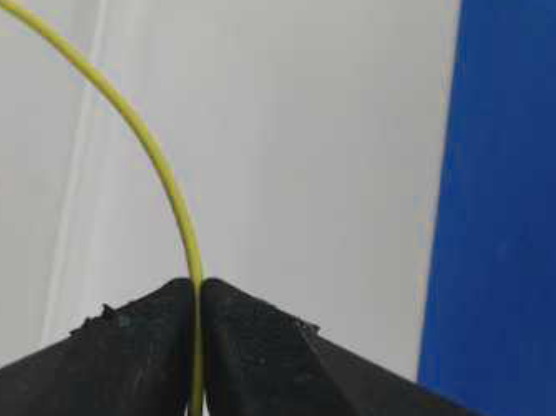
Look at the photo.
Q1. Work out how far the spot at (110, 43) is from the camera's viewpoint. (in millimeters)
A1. 251 mm.

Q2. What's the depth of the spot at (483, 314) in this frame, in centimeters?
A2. The camera is 26.4 cm from the spot at (483, 314).

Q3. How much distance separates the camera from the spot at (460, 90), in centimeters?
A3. It's roughly 27.2 cm from the lens.

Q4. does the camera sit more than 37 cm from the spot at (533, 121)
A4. nope

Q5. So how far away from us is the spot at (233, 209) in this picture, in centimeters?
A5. 25.4 cm from the camera.

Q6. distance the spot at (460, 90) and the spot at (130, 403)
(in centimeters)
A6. Roughly 19.5 cm in a straight line.

